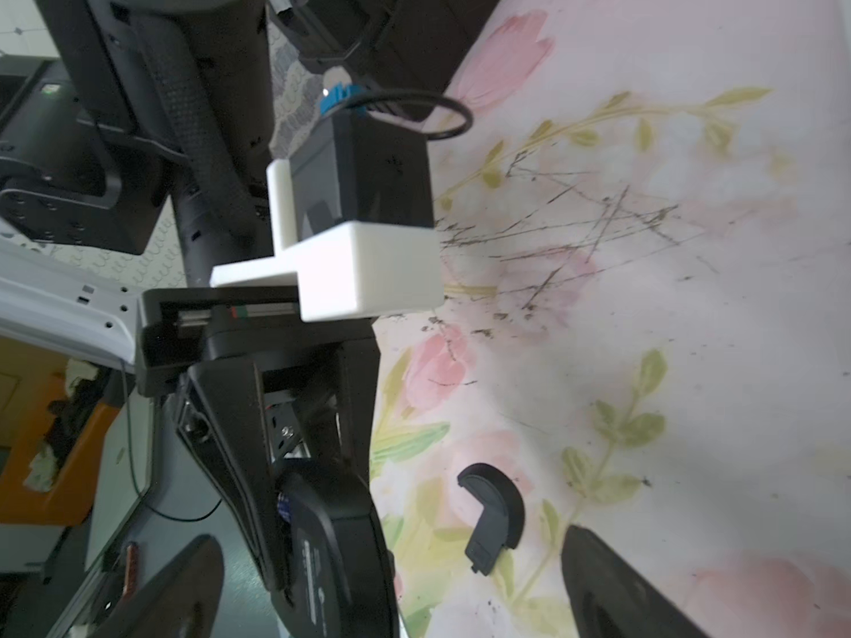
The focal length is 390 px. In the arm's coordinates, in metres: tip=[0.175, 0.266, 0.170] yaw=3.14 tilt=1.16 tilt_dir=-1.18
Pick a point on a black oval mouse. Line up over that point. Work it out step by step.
Black oval mouse: pixel (337, 570)
Going straight down, the gripper lands at: (596, 572)
Error right in the picture: about -0.019 m
Error up in the picture: about -0.003 m
Picture right, in the arm's axes = (cos(yaw), sin(yaw)) = (cos(3.14), sin(3.14)) = (-1.000, 0.002)
Picture up, in the arm's axes = (-sin(yaw), cos(yaw)) = (-0.002, -1.000)
Move = error right * picture right + error up * picture up = -0.019 * (-1.000, 0.002) + (-0.003) * (-0.002, -1.000) = (0.019, 0.003) m
New position = tip + move = (0.175, 0.266) + (0.019, 0.003) = (0.194, 0.269) m
Length of the move = sqrt(0.019^2 + 0.003^2) = 0.019 m
Already lined up (within 0.02 m)? 0.019 < 0.02, so yes
